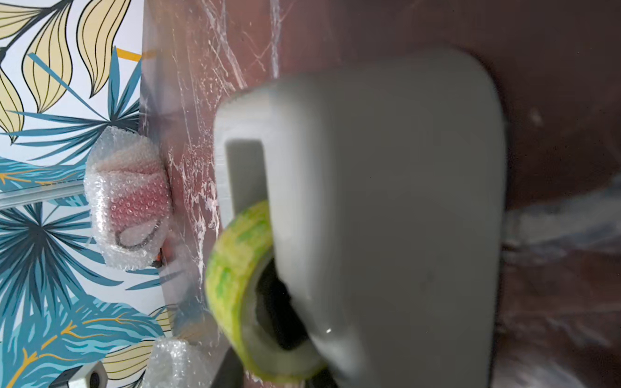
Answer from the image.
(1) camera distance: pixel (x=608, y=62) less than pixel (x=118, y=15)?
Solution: Yes.
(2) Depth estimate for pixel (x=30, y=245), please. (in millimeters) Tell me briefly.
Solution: Somewhere near 730 mm.
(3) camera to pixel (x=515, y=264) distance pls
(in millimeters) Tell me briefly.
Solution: Estimated at 80 mm.
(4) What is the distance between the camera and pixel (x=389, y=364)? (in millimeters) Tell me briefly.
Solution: Somewhere near 69 mm.
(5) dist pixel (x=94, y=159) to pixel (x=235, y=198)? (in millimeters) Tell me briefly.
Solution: Around 415 mm, point to point.
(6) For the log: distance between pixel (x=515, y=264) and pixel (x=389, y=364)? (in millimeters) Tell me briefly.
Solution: Approximately 37 mm.
